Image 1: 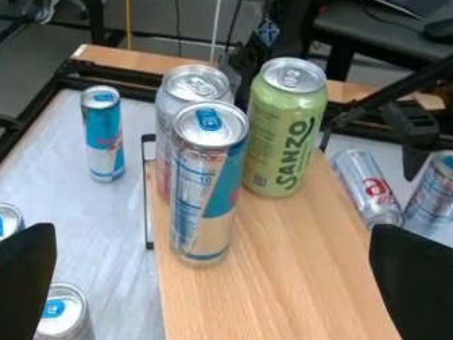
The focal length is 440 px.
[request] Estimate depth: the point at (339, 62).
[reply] About 1279 mm.
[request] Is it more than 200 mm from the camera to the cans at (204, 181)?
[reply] Yes.
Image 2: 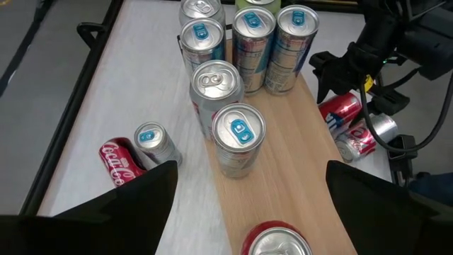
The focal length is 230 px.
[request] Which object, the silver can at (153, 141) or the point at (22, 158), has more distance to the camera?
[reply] The point at (22, 158).
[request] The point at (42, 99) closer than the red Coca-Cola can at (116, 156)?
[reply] No.
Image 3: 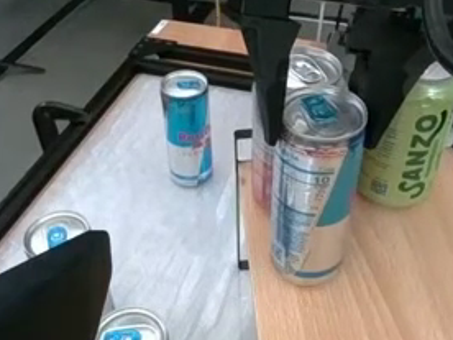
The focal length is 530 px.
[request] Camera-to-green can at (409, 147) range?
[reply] About 373 mm.
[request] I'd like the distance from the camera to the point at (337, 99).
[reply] About 308 mm.
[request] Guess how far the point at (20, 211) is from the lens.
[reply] About 629 mm.
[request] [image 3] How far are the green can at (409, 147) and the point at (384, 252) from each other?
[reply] About 81 mm.
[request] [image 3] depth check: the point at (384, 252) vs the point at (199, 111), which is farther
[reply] The point at (199, 111).
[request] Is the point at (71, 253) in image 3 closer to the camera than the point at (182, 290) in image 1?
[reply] Yes.
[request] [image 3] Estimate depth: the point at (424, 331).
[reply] About 343 mm.
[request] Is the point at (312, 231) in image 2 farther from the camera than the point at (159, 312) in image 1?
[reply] No.
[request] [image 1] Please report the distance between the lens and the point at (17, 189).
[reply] About 601 mm.
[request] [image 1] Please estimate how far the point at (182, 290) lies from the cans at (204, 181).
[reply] About 103 mm.
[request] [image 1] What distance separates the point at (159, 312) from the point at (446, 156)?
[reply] About 378 mm.
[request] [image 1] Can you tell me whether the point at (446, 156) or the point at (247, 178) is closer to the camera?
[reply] The point at (247, 178).
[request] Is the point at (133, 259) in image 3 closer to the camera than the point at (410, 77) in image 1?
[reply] Yes.
